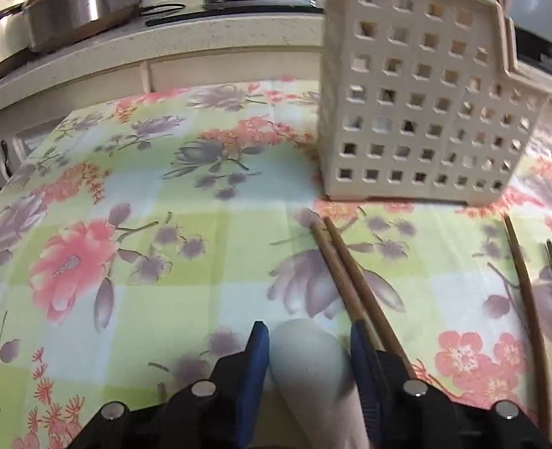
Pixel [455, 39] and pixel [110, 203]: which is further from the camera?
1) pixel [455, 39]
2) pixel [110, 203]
2) pixel [110, 203]
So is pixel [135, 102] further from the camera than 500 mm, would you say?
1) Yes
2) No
2) No
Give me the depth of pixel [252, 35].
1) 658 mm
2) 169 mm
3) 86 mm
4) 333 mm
4) 333 mm
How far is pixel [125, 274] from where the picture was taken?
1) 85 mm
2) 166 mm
2) 166 mm
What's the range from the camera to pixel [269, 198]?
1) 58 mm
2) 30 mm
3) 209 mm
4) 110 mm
3) 209 mm
